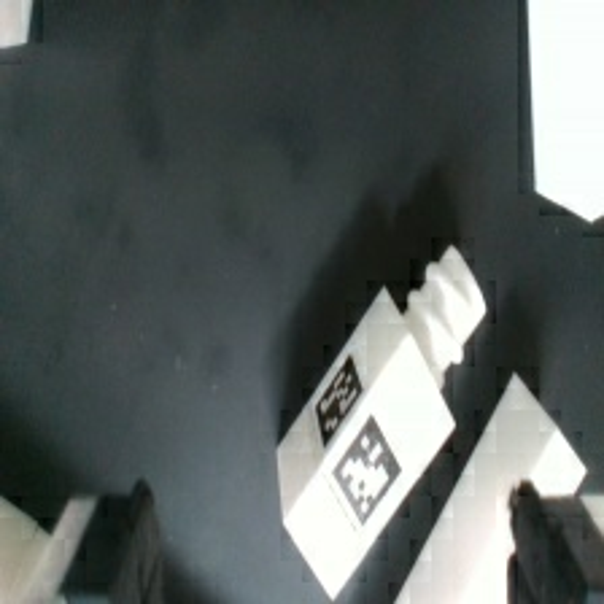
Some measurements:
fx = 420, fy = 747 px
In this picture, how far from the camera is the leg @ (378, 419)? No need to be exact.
The leg @ (378, 419) sits about 158 millimetres away.

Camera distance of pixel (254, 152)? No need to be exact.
Estimated at 163 millimetres.

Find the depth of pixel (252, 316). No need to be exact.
The camera is 175 millimetres from pixel (252, 316).

